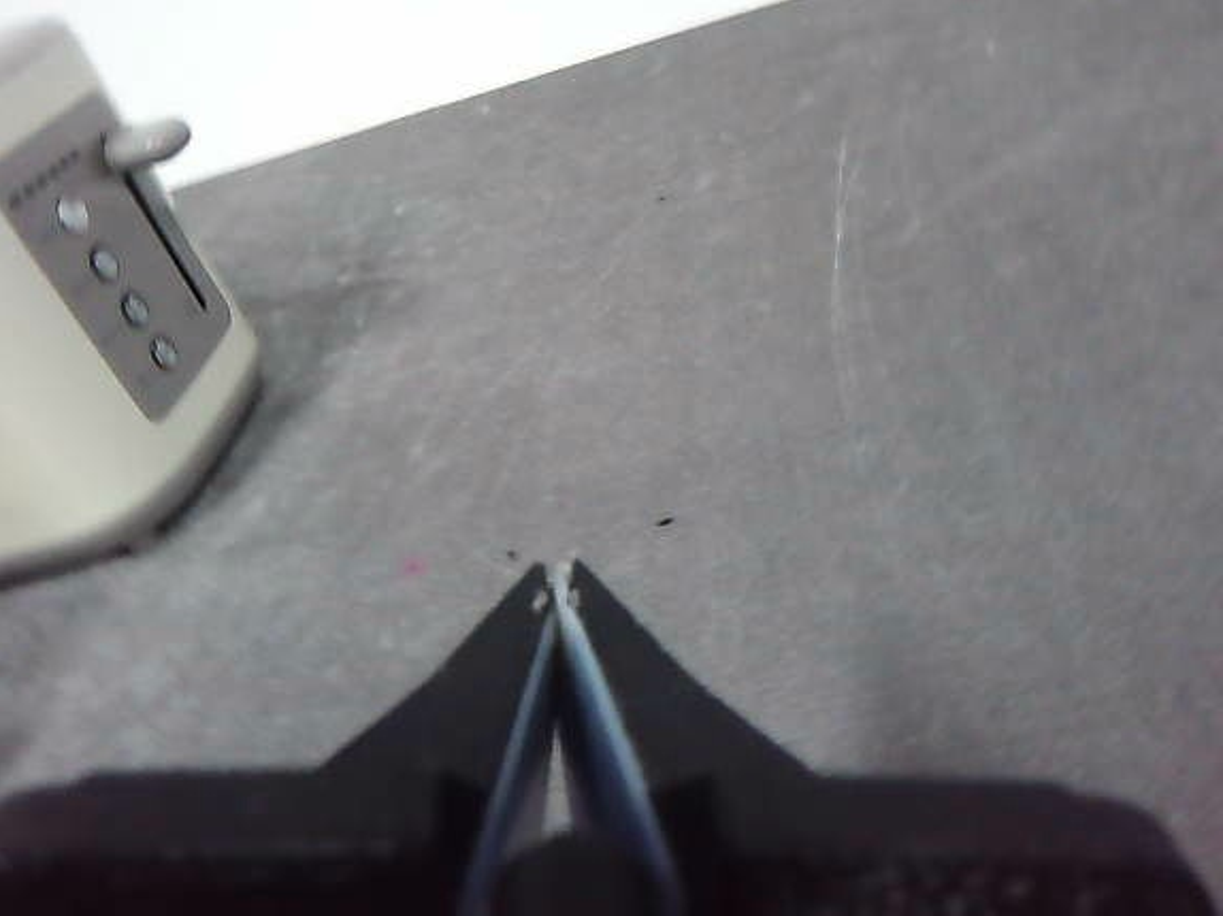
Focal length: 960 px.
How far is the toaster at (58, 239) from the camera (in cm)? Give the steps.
Real size ≈ 21.0 cm
Edge pixels: (57, 24), (60, 565)
Size in pixels = √((60 − 57)² + (565 − 24)²) = 541 px
Distance from the camera = focal length × real size / size in pixels = 960 × 21.0 / 541 = 37.3 cm
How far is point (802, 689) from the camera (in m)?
0.242
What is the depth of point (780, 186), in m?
0.465
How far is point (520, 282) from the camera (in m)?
0.475
